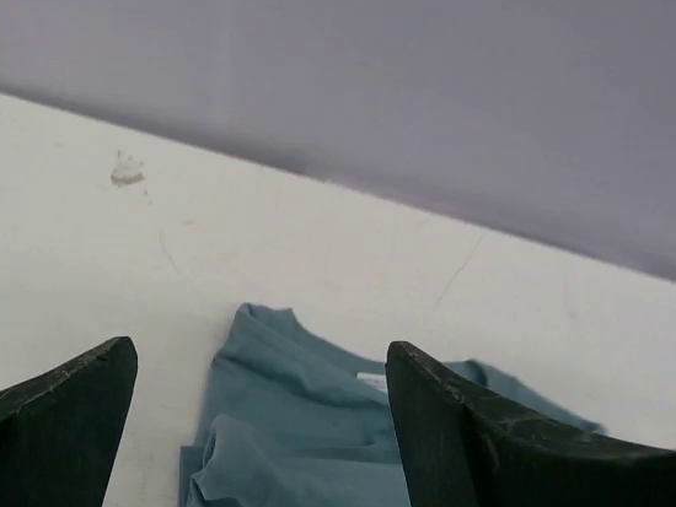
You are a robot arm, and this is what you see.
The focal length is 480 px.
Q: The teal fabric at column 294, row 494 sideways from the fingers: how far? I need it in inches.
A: right 0.6 in
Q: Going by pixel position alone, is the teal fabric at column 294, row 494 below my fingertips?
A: yes
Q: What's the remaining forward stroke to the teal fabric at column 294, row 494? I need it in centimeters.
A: approx. 0.6 cm
